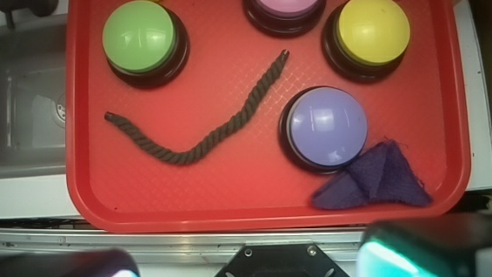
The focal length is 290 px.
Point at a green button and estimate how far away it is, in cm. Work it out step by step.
Location: (139, 30)
Opposite edges: (104, 50), (172, 23)
Apparent size = √((172 - 104)² + (50 - 23)²) = 73 px
True size ≈ 7.1 cm
Depth = focal length · true size / apparent size = 290 · 7.1 / 73 = 28.2 cm
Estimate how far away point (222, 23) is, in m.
0.30
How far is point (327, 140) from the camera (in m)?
0.27
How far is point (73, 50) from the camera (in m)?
0.29
